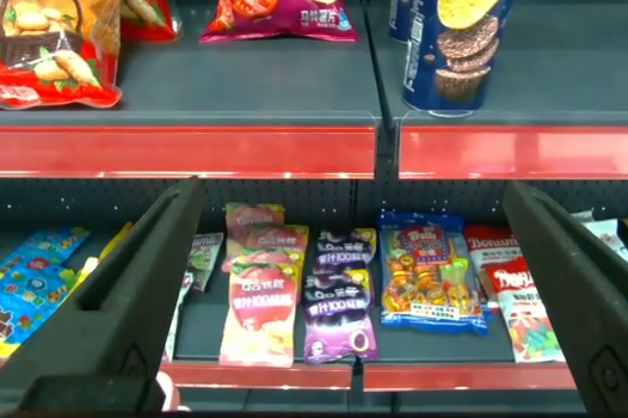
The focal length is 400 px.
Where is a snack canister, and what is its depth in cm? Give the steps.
Pixel: (459, 13)
Endpoints: (409, 44), (494, 54)
Apparent span = √((494 − 409)² + (54 − 44)²) = 86 px
Actual span ≈ 6.0 cm
Depth = focal length × actual span ÷ apparent span = 400 × 6.0 ÷ 86 = 27.9 cm
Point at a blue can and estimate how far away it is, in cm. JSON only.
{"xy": [400, 19], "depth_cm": 40.5}
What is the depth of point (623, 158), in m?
0.303
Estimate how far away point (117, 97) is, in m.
0.311
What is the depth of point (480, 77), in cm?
28.3
